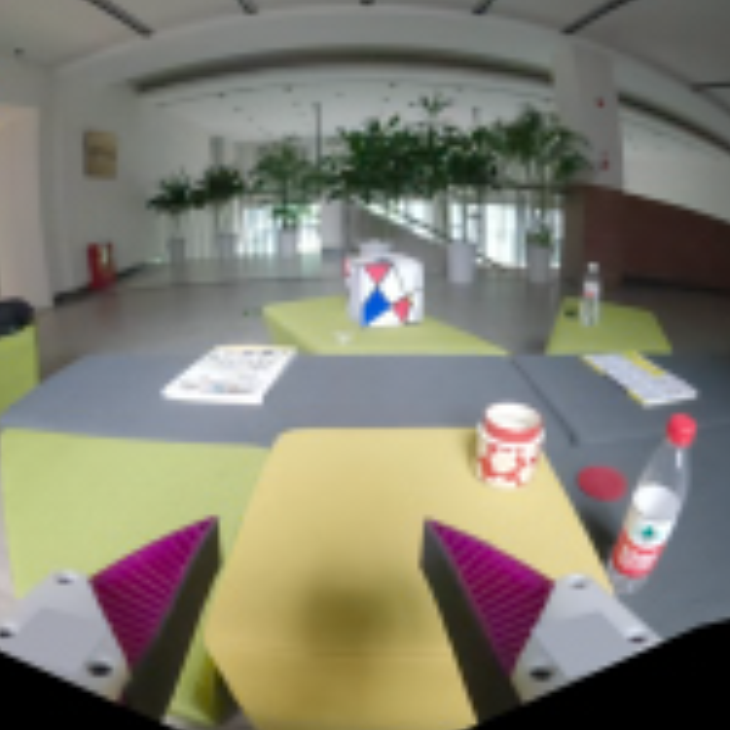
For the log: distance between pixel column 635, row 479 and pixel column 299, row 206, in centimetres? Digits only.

632.6

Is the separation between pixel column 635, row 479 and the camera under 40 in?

yes

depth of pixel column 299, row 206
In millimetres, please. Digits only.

6175

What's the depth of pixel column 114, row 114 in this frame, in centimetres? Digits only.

442.6

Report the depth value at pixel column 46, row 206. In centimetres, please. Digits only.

364.5

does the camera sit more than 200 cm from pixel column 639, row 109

yes

